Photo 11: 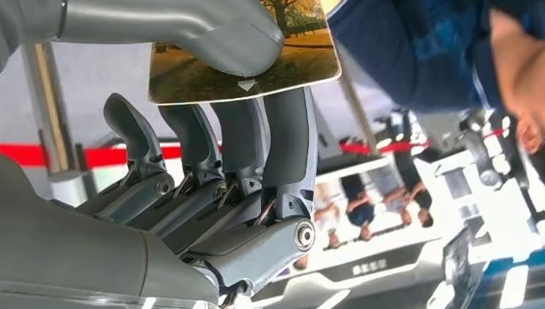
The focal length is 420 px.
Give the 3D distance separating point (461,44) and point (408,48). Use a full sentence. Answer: Point (461,44) and point (408,48) are 0.069 m apart.
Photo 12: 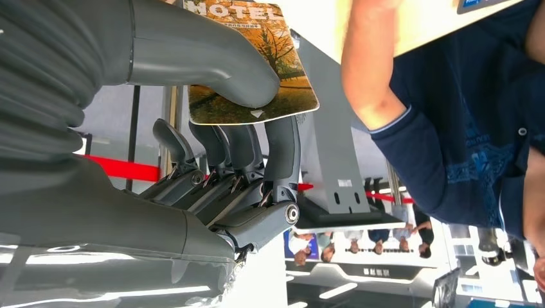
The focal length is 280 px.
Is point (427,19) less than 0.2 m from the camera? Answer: No
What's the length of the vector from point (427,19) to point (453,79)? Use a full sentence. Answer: The 3D distance between point (427,19) and point (453,79) comes to 0.189 m.
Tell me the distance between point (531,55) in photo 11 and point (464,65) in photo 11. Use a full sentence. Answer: Going straight from point (531,55) in photo 11 to point (464,65) in photo 11 covers 0.083 m.
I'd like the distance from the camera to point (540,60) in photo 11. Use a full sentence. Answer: Along the camera's viewing axis, point (540,60) in photo 11 is 0.516 m out.
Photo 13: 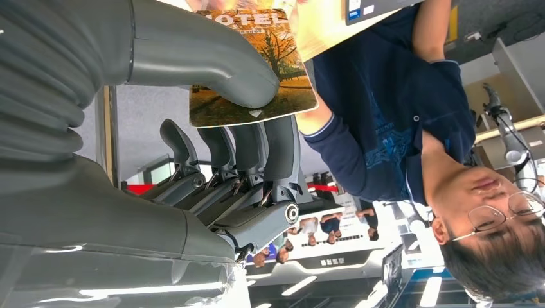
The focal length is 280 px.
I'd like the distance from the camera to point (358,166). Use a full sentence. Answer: The depth of point (358,166) is 0.473 m.
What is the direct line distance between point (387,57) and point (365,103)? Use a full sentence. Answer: As the crow flies, point (387,57) to point (365,103) is 0.126 m.
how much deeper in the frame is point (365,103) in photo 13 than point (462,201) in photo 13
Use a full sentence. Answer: Subtracting the depth of point (462,201) in photo 13 from that of point (365,103) in photo 13 gives 0.076 m.
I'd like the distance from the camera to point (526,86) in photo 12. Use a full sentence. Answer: The distance from the camera to point (526,86) in photo 12 comes out to 0.418 m.
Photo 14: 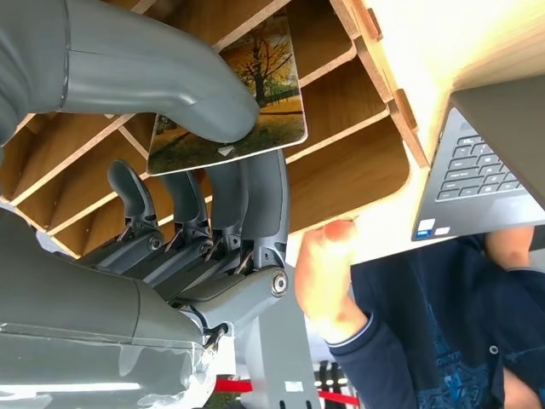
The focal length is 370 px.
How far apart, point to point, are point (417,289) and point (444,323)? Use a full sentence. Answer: The 3D distance between point (417,289) and point (444,323) comes to 0.055 m.
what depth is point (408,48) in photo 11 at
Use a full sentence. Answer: Point (408,48) in photo 11 is at a depth of 0.550 m.
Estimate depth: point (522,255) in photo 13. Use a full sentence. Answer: The photo places point (522,255) in photo 13 at a depth of 0.364 m.
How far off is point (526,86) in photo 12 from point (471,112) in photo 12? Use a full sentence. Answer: Point (471,112) in photo 12 and point (526,86) in photo 12 sit about 0.093 m from each other.
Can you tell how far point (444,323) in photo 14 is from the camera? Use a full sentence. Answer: The camera is separated from point (444,323) in photo 14 by 0.502 m.
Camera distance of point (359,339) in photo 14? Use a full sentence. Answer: Along the camera's viewing axis, point (359,339) in photo 14 is 0.428 m out.
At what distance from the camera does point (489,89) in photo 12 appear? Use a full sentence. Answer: Seen from the camera, point (489,89) in photo 12 lies at a depth of 0.426 m.
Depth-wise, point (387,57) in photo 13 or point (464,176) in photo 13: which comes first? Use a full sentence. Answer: Depth-wise, of point (387,57) in photo 13 and point (464,176) in photo 13, the nearer is point (464,176) in photo 13.
